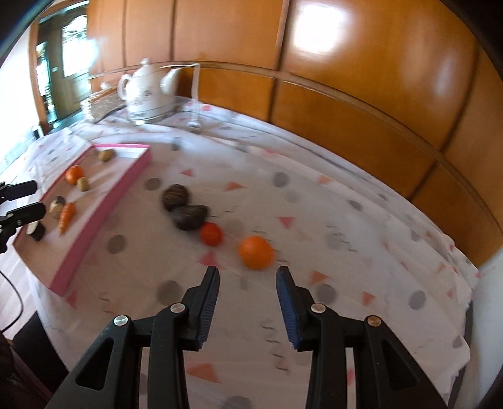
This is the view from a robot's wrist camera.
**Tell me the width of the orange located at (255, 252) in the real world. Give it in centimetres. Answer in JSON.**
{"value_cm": 3.6}

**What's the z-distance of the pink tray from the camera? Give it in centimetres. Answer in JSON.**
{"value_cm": 20.5}

